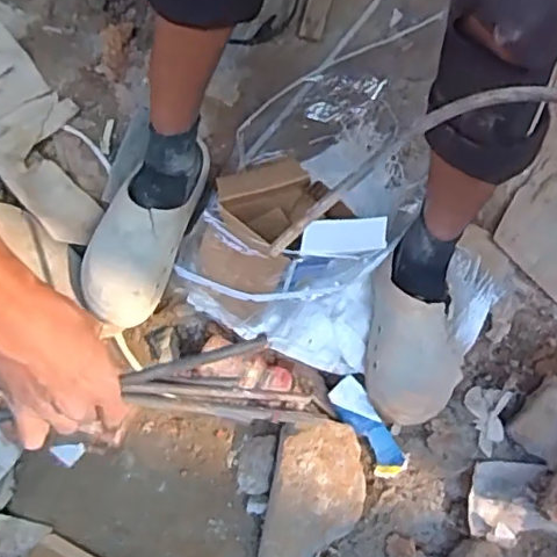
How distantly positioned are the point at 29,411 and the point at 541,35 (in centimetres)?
48.3

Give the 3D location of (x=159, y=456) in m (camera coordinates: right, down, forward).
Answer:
(-0.151, 0.227, 0.856)

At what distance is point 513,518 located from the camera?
856 millimetres

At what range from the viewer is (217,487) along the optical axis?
2.747 feet

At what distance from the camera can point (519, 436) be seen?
0.89m

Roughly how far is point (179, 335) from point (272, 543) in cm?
30.3

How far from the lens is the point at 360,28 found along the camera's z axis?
1093 mm

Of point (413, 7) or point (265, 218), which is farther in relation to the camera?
point (413, 7)

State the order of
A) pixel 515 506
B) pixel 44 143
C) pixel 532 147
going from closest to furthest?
pixel 532 147
pixel 515 506
pixel 44 143

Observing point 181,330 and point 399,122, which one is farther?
point 399,122

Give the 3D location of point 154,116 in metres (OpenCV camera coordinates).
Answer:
(-0.147, -0.191, 0.825)

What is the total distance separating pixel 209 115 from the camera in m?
1.00

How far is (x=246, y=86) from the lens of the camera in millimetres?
1037

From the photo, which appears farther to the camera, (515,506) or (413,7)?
(413,7)

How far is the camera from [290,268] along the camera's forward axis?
0.89 m

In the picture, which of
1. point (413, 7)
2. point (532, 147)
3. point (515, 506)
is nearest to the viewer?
point (532, 147)

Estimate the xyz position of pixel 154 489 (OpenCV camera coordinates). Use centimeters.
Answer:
(-15.4, 26.4, 83.8)

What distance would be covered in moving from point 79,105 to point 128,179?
0.555 ft

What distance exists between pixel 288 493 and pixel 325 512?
0.161 ft

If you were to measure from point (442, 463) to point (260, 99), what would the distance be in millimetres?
586

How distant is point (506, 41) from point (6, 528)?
734 mm

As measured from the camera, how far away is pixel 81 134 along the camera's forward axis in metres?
1.00

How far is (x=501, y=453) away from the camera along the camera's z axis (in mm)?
896
